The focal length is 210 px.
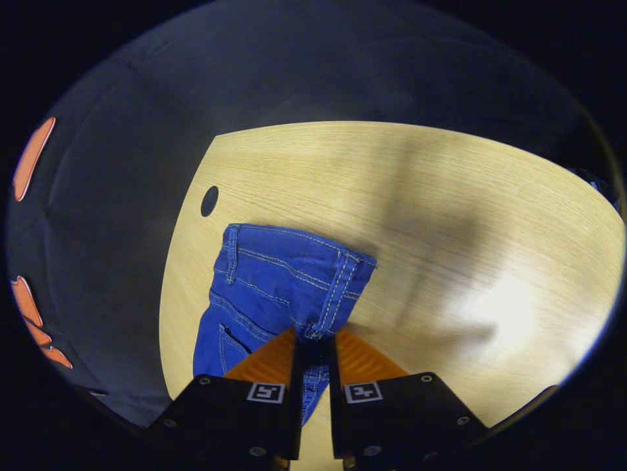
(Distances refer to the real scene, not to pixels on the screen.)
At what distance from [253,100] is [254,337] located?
0.49m

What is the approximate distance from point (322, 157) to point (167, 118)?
1.152ft

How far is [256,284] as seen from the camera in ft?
0.59

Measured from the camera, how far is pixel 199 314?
0.902ft

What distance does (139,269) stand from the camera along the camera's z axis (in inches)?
13.51

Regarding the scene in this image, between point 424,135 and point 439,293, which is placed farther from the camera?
point 424,135

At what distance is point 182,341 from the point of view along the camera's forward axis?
12.28 inches

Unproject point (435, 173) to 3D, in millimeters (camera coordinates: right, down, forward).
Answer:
(92, -54, 132)

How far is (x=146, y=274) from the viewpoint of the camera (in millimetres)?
364

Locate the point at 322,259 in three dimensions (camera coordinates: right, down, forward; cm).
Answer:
(0.6, 1.8, 14.0)

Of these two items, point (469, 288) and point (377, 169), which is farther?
point (377, 169)

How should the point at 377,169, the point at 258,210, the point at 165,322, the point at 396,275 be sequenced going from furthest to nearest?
the point at 165,322, the point at 258,210, the point at 377,169, the point at 396,275

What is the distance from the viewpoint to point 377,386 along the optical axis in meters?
0.06

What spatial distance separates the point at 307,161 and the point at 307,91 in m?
0.33

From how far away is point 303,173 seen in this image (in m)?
0.21

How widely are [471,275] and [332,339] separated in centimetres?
10.3

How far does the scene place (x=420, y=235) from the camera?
132 mm

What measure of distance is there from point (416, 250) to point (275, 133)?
0.811ft

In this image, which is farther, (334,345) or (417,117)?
(417,117)

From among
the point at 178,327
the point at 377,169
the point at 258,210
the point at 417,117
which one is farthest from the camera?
the point at 417,117

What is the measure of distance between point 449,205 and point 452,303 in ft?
0.25

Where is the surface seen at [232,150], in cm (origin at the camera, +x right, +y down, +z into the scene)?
(-14.2, -16.9, 32.0)

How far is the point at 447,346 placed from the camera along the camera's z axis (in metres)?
0.10
